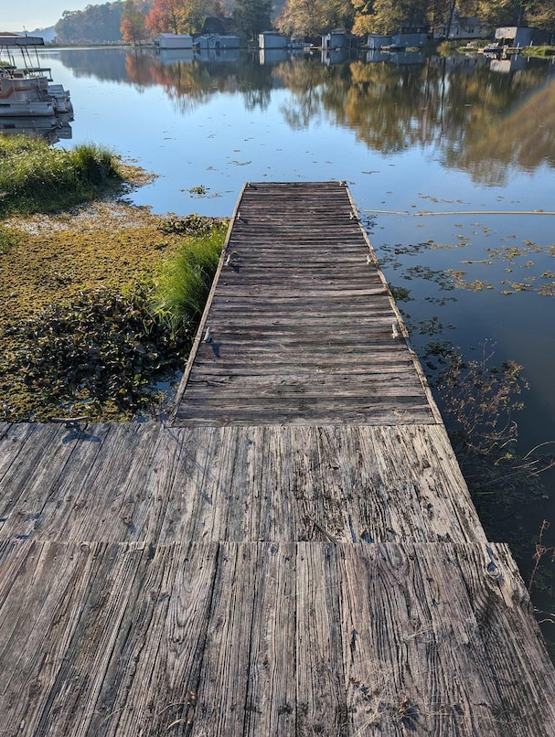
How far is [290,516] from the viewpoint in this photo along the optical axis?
3.30m

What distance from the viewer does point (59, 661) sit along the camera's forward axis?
209 cm

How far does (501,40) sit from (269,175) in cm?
5644

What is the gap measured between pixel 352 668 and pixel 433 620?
1.53 feet

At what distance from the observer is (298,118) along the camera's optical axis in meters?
25.7

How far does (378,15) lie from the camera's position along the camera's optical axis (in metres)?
62.5

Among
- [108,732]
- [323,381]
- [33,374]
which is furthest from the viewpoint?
[33,374]

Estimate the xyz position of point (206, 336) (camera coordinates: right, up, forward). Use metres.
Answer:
(-0.83, 0.37, 5.63)

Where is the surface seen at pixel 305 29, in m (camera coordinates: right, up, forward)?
(4.45, 53.29, 76.79)

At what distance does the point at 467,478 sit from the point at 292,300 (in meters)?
3.12

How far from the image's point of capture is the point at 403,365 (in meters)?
5.08

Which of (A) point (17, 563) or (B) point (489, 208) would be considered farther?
(B) point (489, 208)

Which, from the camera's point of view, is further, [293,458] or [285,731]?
[293,458]

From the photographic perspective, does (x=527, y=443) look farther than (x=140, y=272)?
No

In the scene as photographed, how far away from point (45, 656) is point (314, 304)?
5.01 metres

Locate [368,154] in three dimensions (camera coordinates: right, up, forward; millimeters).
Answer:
(3430, 8009, 18280)

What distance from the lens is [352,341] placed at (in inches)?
219

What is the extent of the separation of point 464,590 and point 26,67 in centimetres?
3336

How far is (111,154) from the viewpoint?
15.9 metres

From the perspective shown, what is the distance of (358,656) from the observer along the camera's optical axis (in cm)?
212

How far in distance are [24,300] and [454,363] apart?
691 centimetres

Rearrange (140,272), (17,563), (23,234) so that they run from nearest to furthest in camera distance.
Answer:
1. (17,563)
2. (140,272)
3. (23,234)

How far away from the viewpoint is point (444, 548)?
8.72ft
